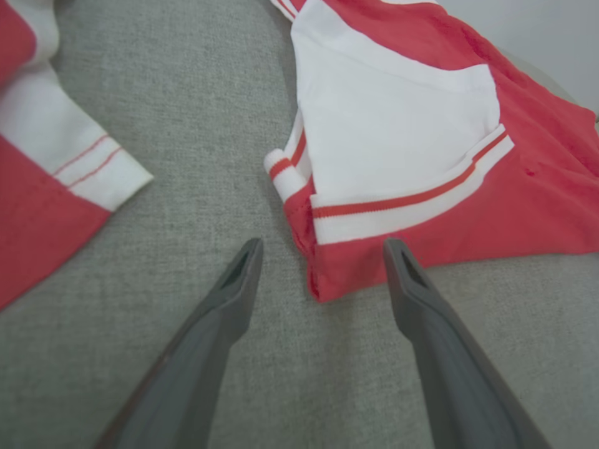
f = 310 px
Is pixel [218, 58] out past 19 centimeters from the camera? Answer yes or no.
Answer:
No
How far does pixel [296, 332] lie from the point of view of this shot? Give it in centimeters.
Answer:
Approximately 10.3 centimeters.
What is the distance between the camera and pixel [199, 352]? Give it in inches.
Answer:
The camera is 2.6 inches from pixel [199, 352].
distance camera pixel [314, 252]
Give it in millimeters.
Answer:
About 106 millimeters from the camera.
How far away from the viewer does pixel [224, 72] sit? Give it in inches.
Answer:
5.4 inches, roughly.
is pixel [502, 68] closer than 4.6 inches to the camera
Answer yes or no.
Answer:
No
